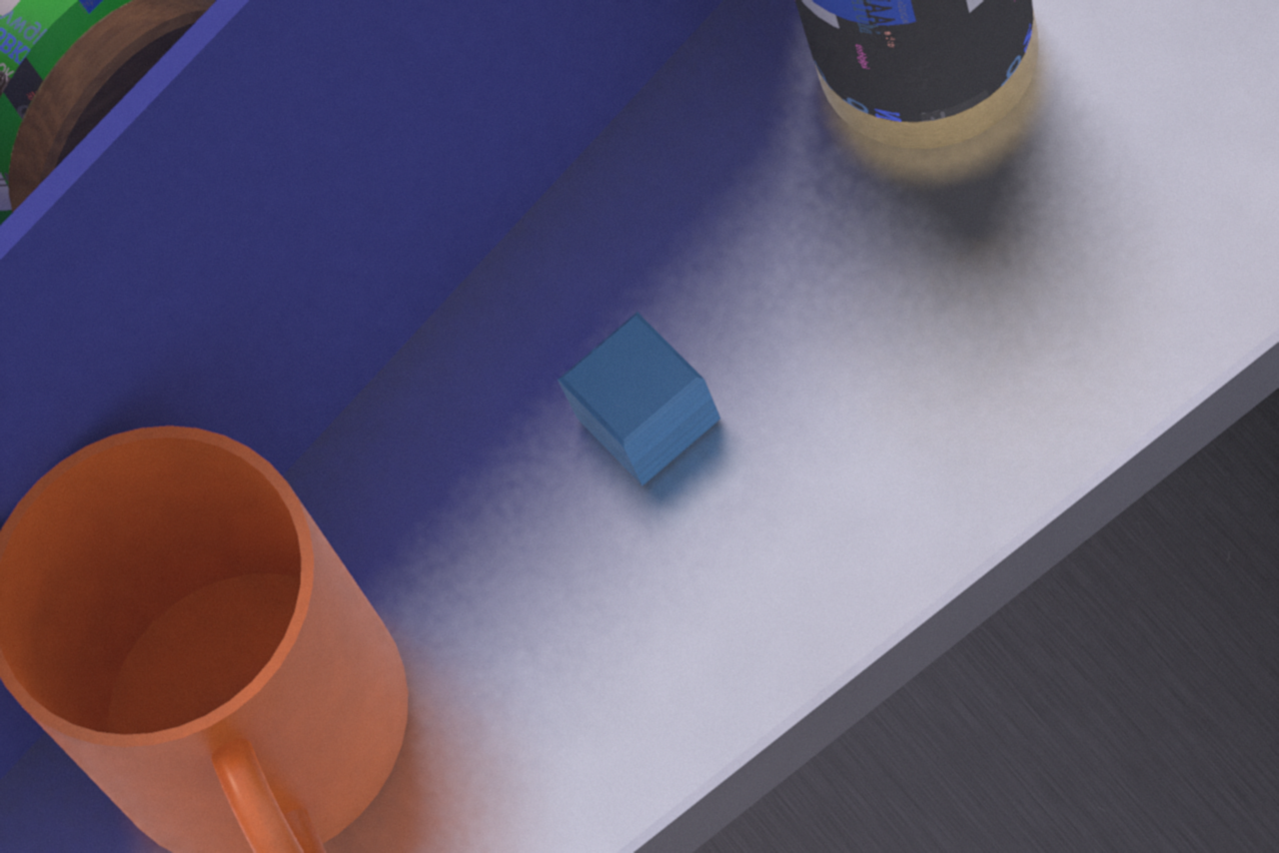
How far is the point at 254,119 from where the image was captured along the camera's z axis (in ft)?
3.074

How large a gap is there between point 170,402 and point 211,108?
93 millimetres

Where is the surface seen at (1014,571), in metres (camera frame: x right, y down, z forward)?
(0.095, 0.037, 1.012)

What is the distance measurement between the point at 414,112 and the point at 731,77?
0.376ft

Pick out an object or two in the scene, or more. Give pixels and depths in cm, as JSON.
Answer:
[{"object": "cube", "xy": [639, 399], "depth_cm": 100.7}]

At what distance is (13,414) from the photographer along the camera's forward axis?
3.056ft

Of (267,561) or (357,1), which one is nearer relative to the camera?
(357,1)

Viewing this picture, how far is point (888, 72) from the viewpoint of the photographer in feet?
3.329

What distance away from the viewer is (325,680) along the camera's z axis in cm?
94.9

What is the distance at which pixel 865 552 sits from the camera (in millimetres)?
1007

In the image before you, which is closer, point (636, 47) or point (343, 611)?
point (343, 611)

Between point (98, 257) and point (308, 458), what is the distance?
142 millimetres

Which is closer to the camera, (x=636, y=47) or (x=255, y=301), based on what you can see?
(x=255, y=301)

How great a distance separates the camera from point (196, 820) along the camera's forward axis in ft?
3.186

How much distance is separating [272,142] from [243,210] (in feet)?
0.063

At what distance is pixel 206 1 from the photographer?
3.393 ft

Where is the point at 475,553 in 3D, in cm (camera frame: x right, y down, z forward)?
(-4.2, 3.3, 102.8)

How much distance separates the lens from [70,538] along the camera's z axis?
97.7 centimetres
